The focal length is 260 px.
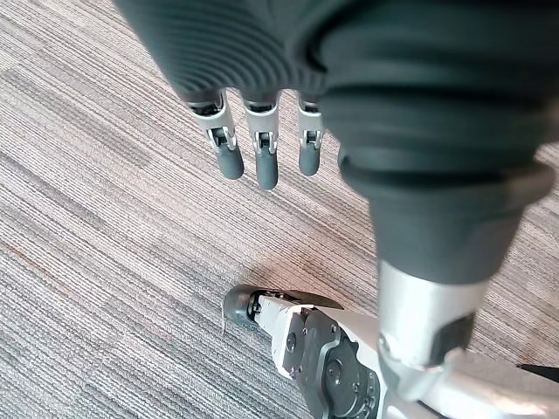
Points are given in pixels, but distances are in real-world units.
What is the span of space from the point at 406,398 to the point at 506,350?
20.39 inches

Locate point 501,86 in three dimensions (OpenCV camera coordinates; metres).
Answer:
(0.034, -0.021, 0.042)

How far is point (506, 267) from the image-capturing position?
53.0 centimetres

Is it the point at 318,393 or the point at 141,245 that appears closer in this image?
the point at 318,393

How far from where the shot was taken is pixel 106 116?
504 millimetres

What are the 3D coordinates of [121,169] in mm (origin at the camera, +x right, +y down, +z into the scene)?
(-306, -88, 486)

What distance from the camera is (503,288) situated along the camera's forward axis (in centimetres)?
51.5

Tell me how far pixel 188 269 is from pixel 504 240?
46.2 cm

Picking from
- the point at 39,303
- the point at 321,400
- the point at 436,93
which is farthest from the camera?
the point at 39,303

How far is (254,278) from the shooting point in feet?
1.51

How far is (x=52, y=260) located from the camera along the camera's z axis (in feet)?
1.41

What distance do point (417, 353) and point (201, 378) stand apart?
0.42 metres

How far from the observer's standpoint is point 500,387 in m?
0.12

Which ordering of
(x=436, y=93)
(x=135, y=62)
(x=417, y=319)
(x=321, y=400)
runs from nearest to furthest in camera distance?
(x=436, y=93) < (x=417, y=319) < (x=321, y=400) < (x=135, y=62)

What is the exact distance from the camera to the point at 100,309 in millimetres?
421

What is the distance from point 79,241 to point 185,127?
277mm

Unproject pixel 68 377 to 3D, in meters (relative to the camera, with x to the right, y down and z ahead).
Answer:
(-0.326, 0.238, 0.387)

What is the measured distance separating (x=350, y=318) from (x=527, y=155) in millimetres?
201

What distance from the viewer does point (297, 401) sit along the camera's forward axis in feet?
1.35

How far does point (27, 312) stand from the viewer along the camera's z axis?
403 mm

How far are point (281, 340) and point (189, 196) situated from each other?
0.33m
